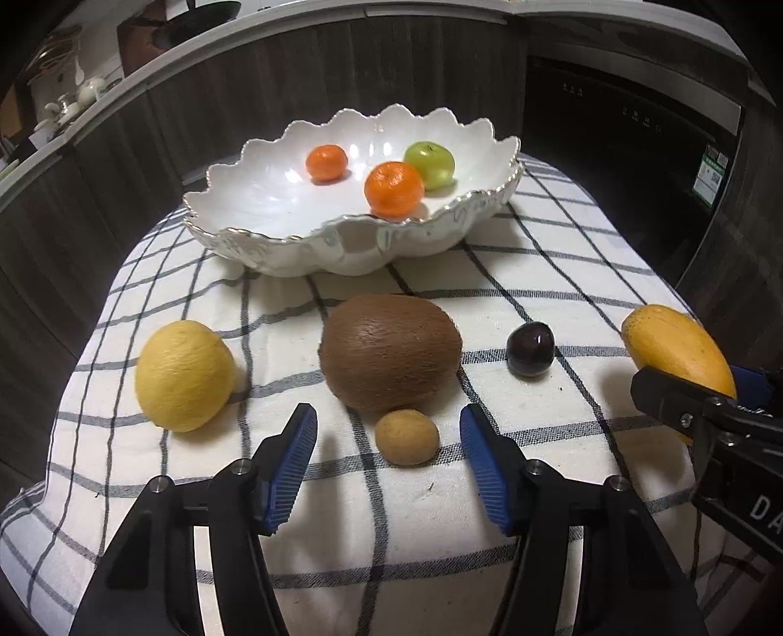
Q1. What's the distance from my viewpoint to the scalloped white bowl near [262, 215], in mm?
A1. 260 mm

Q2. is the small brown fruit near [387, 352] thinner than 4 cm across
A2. no

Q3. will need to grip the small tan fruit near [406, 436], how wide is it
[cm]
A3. 2.6 cm

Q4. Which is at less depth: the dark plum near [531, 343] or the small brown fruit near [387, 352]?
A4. the small brown fruit

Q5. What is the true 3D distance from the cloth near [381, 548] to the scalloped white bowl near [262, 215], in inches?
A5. 11.2 in

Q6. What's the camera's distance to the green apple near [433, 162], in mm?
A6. 230 mm

